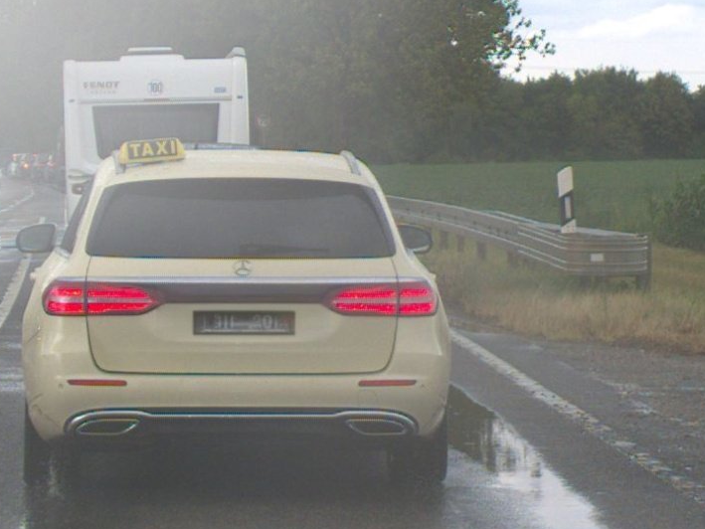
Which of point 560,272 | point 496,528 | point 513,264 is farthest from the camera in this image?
point 513,264

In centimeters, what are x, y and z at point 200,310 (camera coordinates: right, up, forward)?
(-61, -19, 1371)

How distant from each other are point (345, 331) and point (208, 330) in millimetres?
554

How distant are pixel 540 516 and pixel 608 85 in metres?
14.9

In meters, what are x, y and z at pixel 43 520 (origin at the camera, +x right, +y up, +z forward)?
(-1.24, -1.02, 13.65)

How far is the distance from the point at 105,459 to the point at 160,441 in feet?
1.85

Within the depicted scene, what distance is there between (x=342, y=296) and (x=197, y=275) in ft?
1.95

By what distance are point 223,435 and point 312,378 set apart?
0.43m

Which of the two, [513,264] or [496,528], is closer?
[496,528]

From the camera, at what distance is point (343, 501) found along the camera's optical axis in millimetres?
13796

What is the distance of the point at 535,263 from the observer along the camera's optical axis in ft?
109

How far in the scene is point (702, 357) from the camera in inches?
935

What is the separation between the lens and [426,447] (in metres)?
14.0

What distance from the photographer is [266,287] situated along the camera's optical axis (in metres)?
13.7

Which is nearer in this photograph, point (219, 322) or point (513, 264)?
point (219, 322)

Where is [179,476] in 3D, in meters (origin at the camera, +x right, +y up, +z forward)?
(-0.69, -0.84, 13.62)

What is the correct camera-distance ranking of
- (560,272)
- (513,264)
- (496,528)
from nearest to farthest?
(496,528)
(560,272)
(513,264)

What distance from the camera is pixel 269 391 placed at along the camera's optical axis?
1367cm

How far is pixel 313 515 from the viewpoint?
1374cm

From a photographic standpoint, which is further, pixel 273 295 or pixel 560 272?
pixel 560 272

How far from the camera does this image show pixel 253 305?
13.9 m

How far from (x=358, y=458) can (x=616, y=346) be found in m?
11.2

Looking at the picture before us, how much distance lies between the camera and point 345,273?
1379cm
